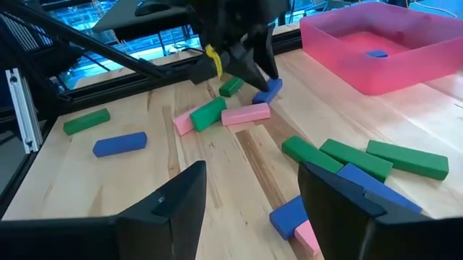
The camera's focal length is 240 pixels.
So is the blue block seen at x=127, y=143 left of the fingers, or right of them?
A: right B: left
Answer:
B
What forward advance puts the fingertips level with the blue block seen at x=127, y=143?
A: 100.1cm B: 22.3cm C: 10.6cm D: 47.3cm
Answer:
B
I'm aiming for the green block seen at x=423, y=163: left or right from here?
A: right B: left
Answer:
A
fingertips—the pink block seen at x=255, y=112 distance?
A: 25.7cm B: 16.3cm
Answer:
A
